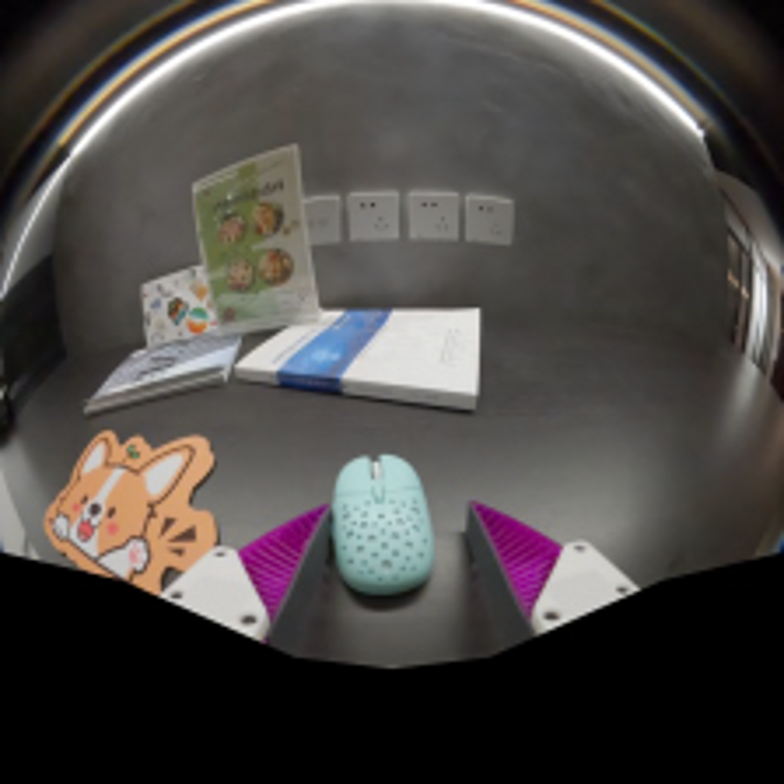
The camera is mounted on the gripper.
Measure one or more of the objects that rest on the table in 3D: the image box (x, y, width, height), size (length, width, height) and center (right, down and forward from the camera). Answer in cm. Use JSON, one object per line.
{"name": "mint green computer mouse", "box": [332, 455, 102, 140], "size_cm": [7.5, 5.0, 4.7], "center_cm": [-0.5, 8.0, 16.2]}

